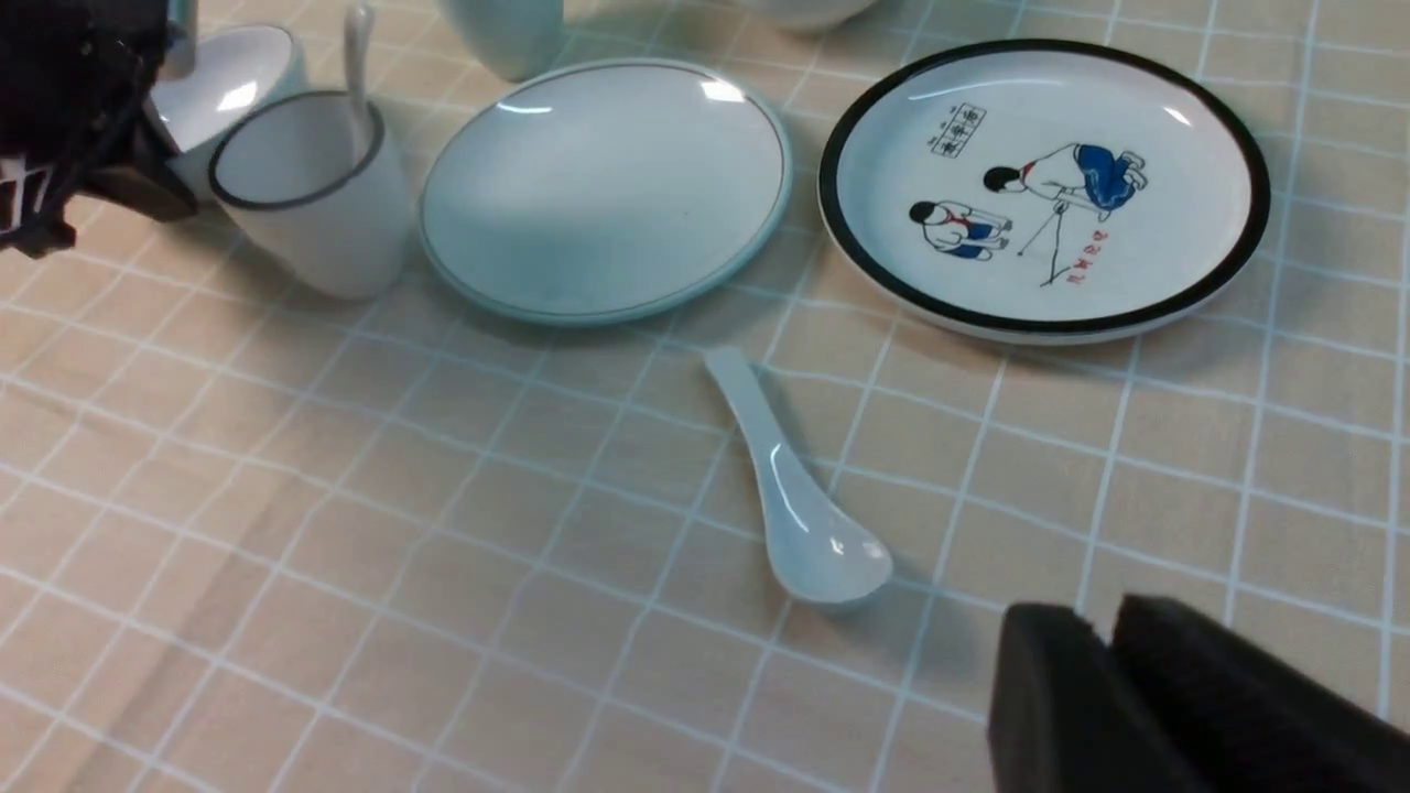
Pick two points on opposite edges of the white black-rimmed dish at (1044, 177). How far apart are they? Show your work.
Actual size ≈ 19.3 cm
Edges: (819, 192), (1269, 192)
Size in pixels = 1269 - 819 = 450 px
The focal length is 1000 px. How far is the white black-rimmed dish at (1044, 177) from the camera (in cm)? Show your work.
Distance from the camera = focal length · actual size / size in pixels = 1000 · 19.3 / 450 = 42.9 cm
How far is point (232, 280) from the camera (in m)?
0.50
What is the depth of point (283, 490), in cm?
42.4
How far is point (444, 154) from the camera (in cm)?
51.1
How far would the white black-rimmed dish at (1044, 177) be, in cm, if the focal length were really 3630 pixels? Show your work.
Distance from the camera = focal length · actual size / size in pixels = 3630 · 19.3 / 450 = 155.7 cm
